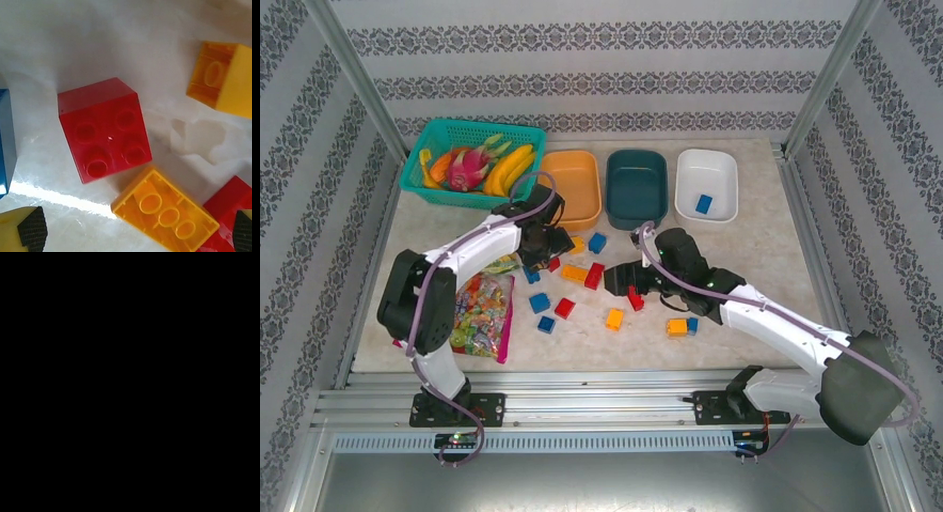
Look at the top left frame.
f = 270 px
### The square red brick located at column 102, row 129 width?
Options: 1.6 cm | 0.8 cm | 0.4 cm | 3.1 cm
3.1 cm

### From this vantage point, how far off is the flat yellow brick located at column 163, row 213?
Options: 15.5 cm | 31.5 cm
15.5 cm

